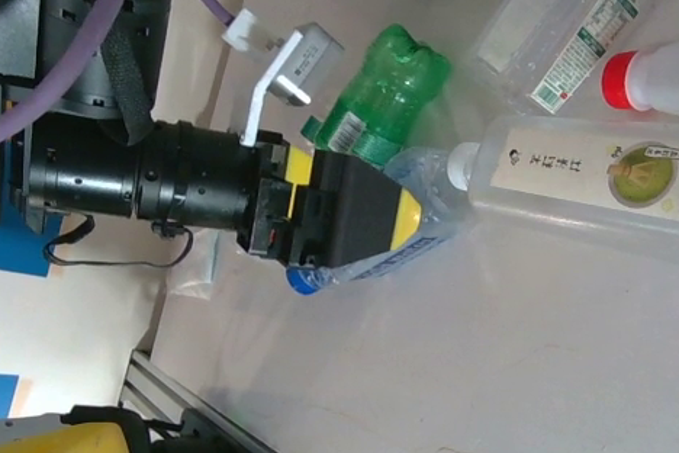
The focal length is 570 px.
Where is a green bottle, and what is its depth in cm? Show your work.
Pixel: (370, 122)
Edge pixels: (351, 80), (413, 126)
Span in pixels = sqrt((413 - 351)^2 + (126 - 80)^2) = 77 px
Actual span ≈ 5.8 cm
Depth = focal length * actual span / span in pixels = 570 * 5.8 / 77 = 42.9 cm
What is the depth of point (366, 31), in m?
0.532
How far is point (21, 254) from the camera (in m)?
0.679
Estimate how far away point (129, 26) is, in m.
0.242
